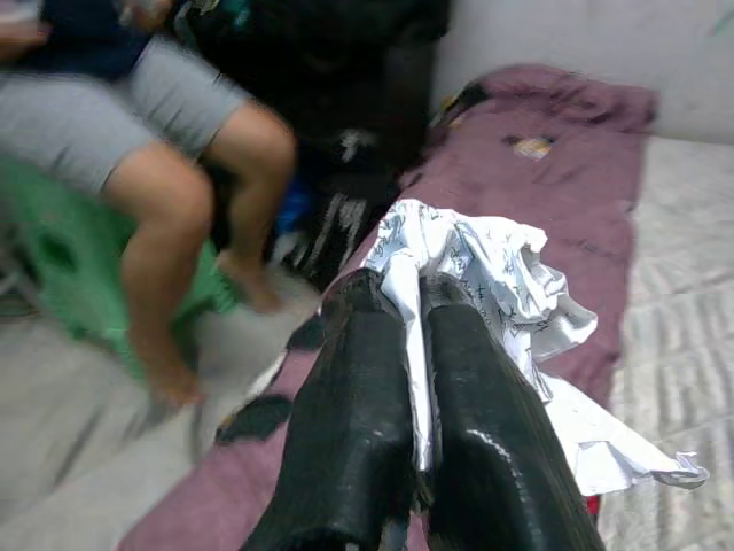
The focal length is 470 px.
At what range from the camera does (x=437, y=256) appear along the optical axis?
10.5 cm

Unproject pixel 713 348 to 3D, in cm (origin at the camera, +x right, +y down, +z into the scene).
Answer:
(46.8, 10.0, 62.8)

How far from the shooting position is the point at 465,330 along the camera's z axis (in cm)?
7.0

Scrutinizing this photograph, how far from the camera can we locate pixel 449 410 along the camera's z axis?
0.197ft

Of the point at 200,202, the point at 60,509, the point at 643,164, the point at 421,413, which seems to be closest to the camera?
the point at 421,413

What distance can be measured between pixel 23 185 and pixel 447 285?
1.08 metres

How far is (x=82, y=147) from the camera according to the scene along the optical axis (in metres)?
0.72

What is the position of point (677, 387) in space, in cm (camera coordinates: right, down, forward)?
(38.5, 14.1, 57.8)

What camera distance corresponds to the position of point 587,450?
115 mm

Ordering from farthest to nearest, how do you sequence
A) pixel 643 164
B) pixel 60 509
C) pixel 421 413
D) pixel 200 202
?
pixel 643 164 > pixel 60 509 > pixel 200 202 > pixel 421 413

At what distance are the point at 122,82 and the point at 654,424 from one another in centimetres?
98.1

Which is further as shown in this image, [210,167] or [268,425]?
[210,167]

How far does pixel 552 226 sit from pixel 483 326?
0.81 m

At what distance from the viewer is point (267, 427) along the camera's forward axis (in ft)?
1.65

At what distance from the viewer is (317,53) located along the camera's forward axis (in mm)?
1025

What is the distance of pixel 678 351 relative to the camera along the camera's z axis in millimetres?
623

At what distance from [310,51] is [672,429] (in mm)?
957

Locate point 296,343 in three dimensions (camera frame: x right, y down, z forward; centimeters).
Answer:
(-9.5, 9.4, 62.9)

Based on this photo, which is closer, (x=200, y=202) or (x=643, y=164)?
(x=200, y=202)

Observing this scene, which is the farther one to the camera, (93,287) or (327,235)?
(327,235)

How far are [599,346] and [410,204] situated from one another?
573 mm

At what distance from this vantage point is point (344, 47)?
1000 millimetres

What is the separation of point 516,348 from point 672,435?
0.54 metres
